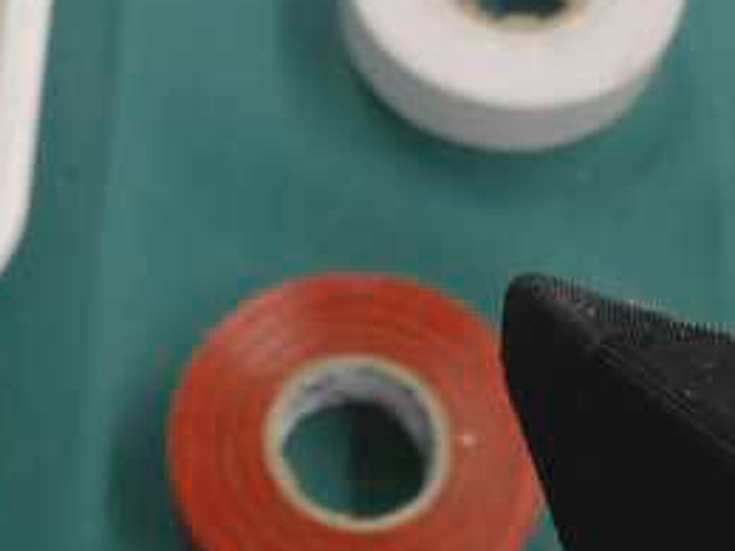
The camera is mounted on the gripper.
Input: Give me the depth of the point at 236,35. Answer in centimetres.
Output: 41.8 centimetres.
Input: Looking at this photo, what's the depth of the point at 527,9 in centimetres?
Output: 42.8 centimetres.
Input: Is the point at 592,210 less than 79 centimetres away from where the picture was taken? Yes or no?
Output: Yes.
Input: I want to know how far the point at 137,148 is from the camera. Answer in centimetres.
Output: 40.2 centimetres.
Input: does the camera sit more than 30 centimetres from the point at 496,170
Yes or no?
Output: Yes.
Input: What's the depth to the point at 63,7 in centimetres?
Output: 41.6 centimetres.
